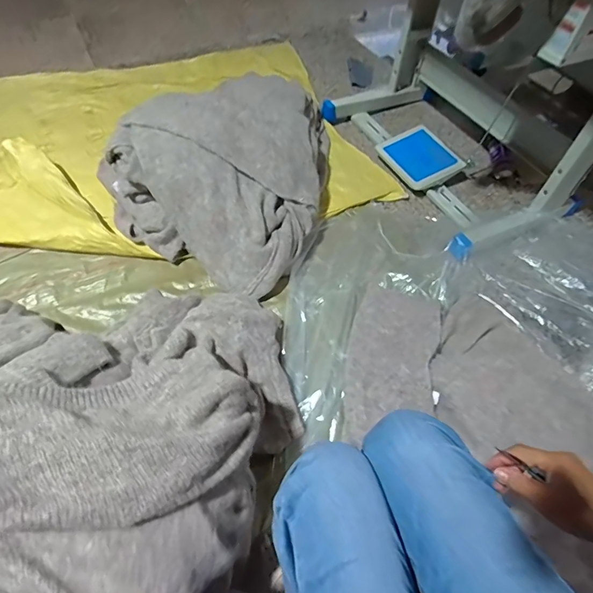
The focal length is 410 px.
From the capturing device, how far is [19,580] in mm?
438

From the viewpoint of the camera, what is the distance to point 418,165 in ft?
4.17

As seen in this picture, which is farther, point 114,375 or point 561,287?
point 561,287

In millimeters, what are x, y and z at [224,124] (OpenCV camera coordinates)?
(-190, -456, 1081)

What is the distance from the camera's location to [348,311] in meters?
1.04

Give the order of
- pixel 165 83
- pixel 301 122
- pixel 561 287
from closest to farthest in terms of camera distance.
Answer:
pixel 561 287 < pixel 301 122 < pixel 165 83

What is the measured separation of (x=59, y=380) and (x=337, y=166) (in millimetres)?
1038

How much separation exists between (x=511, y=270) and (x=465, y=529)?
33.88 inches

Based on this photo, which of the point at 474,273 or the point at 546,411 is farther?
the point at 474,273

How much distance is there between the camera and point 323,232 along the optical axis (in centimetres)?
120.7

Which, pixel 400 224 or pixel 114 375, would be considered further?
pixel 400 224

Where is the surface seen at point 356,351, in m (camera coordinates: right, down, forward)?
(0.144, 0.130, 0.967)

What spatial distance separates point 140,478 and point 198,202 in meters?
0.68

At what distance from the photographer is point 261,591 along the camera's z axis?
73.1 centimetres

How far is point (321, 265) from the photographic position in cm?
114.0

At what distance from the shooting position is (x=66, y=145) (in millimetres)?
1417

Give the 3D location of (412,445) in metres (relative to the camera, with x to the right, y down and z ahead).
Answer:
(0.136, 0.175, 0.480)

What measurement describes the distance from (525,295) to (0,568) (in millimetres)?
1165

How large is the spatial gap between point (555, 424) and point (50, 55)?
2199mm

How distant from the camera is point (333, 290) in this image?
107.6cm

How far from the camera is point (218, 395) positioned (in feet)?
2.09

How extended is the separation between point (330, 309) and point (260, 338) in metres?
0.23

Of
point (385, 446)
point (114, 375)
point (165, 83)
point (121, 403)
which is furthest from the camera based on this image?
point (165, 83)
